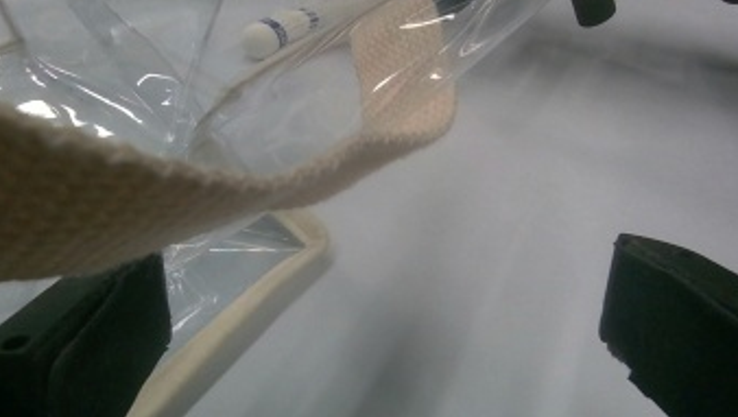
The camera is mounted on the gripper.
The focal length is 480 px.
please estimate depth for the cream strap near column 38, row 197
3.6 centimetres
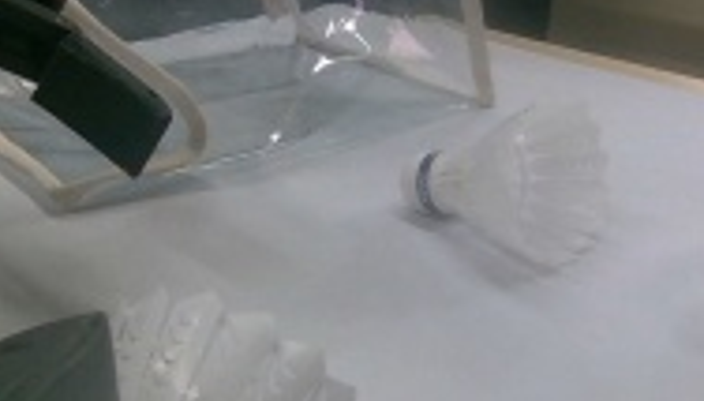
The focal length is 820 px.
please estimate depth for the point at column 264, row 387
16.1 centimetres
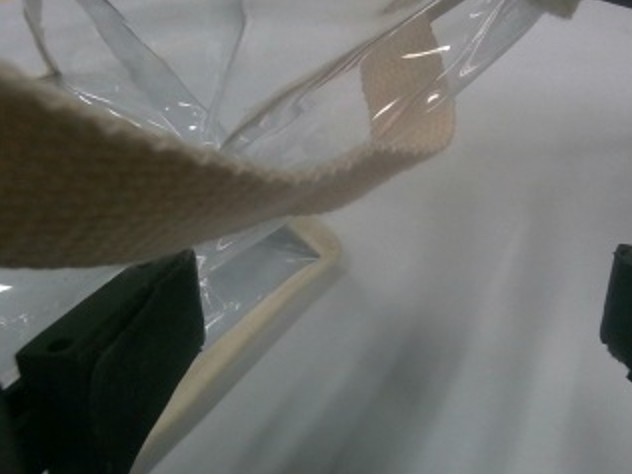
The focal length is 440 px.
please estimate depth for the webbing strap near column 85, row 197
4.3 centimetres
